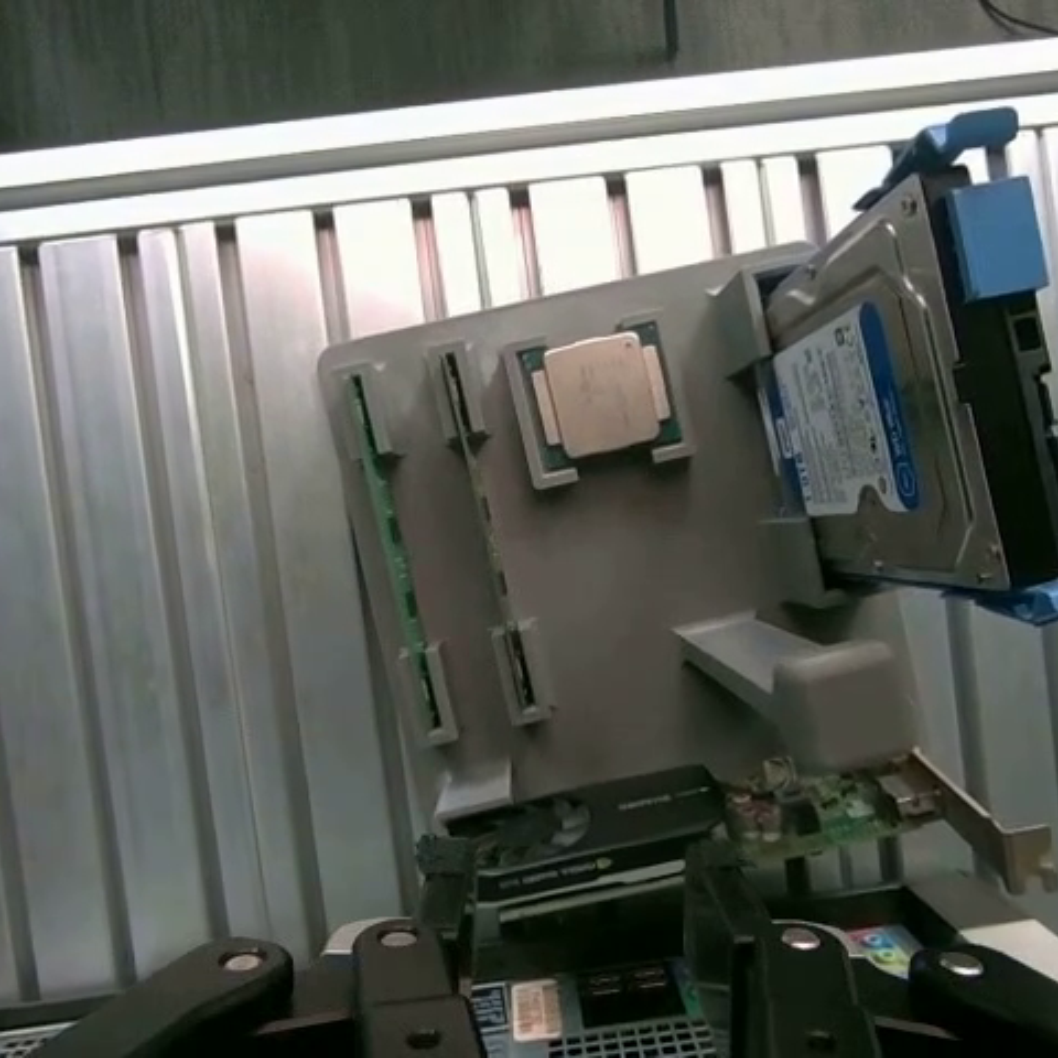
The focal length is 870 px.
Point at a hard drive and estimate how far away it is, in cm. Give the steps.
Position in the image: (904, 397)
Endpoints: (881, 200), (945, 588)
Size in the image = sqrt((945 - 881)**2 + (588 - 200)**2) = 393 px
Physical size ~ 10.2 cm
Depth = focal length * physical size / size in the image = 870 * 10.2 / 393 = 22.6 cm
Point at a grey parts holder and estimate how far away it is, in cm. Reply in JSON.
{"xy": [580, 574], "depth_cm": 34.8}
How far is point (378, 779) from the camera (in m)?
0.348
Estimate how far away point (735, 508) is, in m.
0.351
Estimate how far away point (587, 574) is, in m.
0.348
